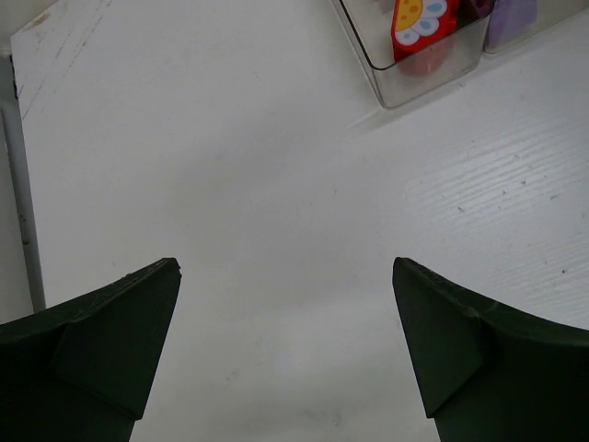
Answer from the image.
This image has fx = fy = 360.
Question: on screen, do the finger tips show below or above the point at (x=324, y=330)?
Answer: Above.

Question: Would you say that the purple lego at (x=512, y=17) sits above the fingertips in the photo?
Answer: Yes.

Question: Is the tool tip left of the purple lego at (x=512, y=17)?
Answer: Yes

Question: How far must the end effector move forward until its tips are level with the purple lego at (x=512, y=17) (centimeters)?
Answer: 17.7cm.

